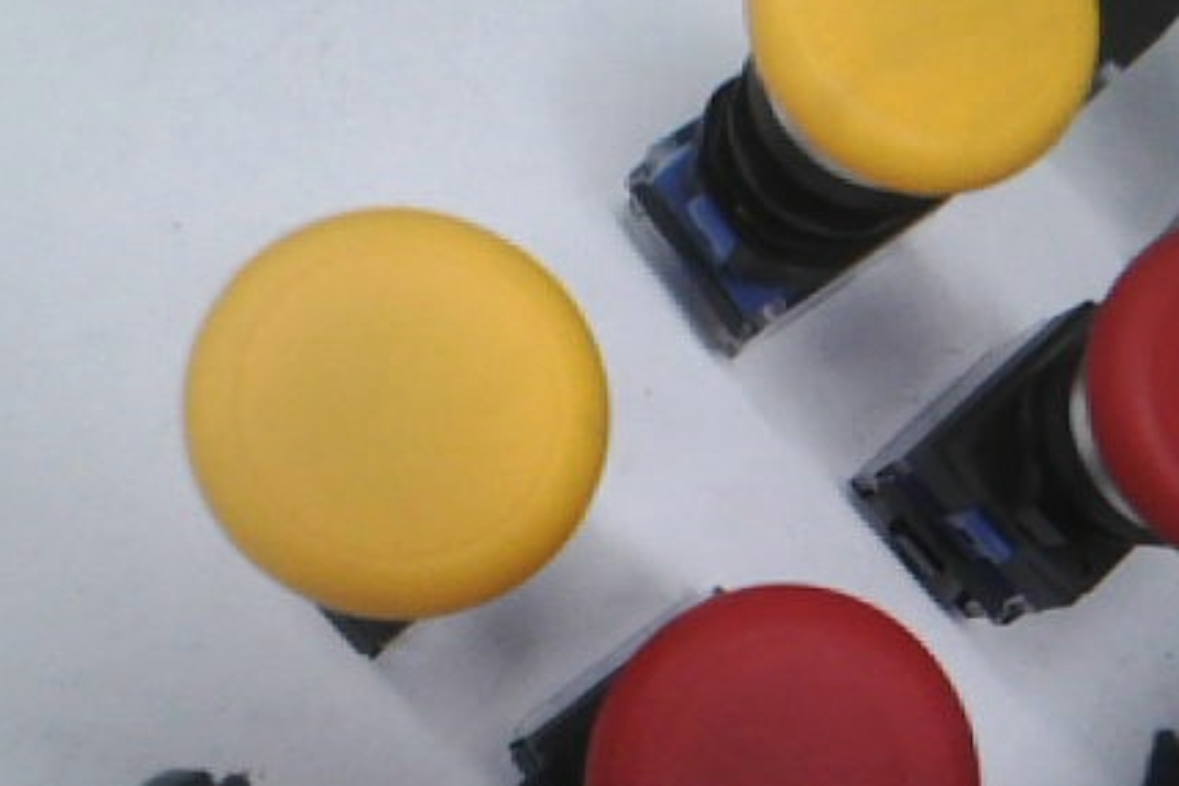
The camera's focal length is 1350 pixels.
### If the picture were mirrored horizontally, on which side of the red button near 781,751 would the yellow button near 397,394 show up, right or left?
right

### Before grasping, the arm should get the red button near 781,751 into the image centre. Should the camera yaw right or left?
right

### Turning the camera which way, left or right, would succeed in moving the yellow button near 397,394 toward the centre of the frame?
left

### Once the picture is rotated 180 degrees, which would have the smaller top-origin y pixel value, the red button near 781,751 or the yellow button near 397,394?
the red button

